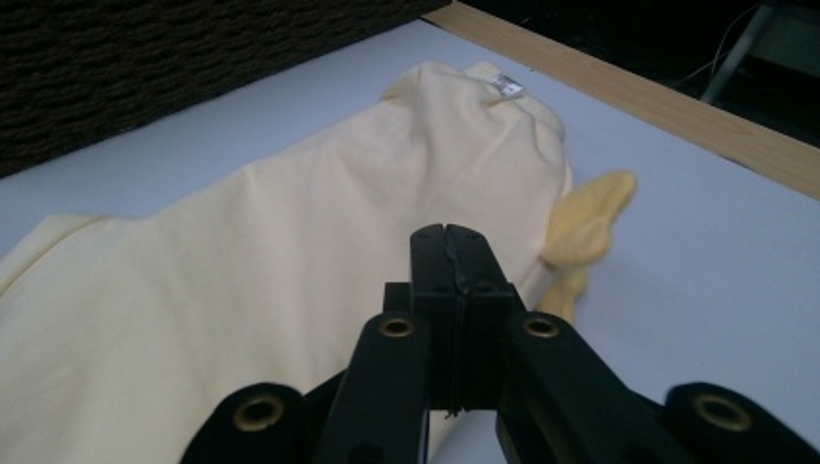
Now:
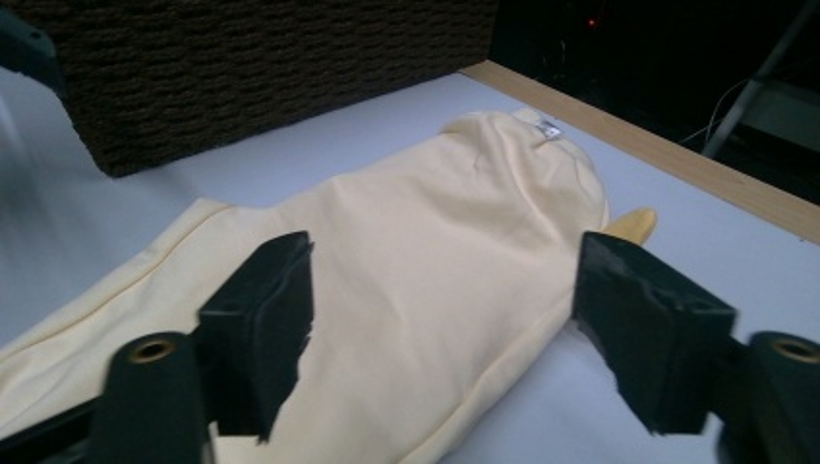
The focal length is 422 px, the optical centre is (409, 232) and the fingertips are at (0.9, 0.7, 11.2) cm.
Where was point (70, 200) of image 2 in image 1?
out of view
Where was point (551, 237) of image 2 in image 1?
[497, 214]
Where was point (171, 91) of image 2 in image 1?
[37, 68]
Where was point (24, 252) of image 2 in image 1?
out of view
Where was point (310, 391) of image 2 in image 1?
out of view
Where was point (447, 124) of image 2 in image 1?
[389, 88]
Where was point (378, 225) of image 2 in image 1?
[293, 223]
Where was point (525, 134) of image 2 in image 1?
[475, 94]
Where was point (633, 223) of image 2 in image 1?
[607, 187]
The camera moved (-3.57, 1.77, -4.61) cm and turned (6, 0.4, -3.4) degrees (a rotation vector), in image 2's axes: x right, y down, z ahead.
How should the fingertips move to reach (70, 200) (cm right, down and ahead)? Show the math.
Match in image 1: out of view, so can't triangulate
Depth by eye ≈ 25.9 cm
Right of the camera ≈ -21.0 cm
Down from the camera ≈ -2.0 cm
From the fingertips = (right, down, depth) − fingertips = (-21.0, -2.0, 25.9) − (0.9, 0.7, 11.2) = (-21.9, -2.7, 14.7) cm
Between the fingers? no
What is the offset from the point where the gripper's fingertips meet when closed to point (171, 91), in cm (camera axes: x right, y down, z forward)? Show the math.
Match in image 1: (37, 68)
Lens distortion: small
With the camera's turn undone = (37, 68) rotated by (-6, -0.4, 3.4) degrees = (54, 95)
Disparity in x = 54 − 171 = -117 px
Pixels from centre = 54 − 409 = -355 px
Depth = (focal length × move right − pixels from centre × move ahead) ÷ disparity = (422 × (-3.57) − (-355) × (-4.61)) ÷ (-117) = (-1506.54 − 1636.55) ÷ (-117) = -3143.09 ÷ (-117) = 26.9 cm
Right of the camera = (x − centre x) × depth ÷ focal length = (171 − 409) × 26.9 ÷ 422 = -15.2 cm
Down from the camera = (y − centre y) × depth ÷ focal length = (91 − 232) × 26.9 ÷ 422 = -9.0 cm
From the fingertips = (right, down, depth) − fingertips = (-15.2, -9.0, 26.9) − (0.9, 0.7, 11.2) = (-16.1, -9.7, 15.7) cm
Between the fingers? no
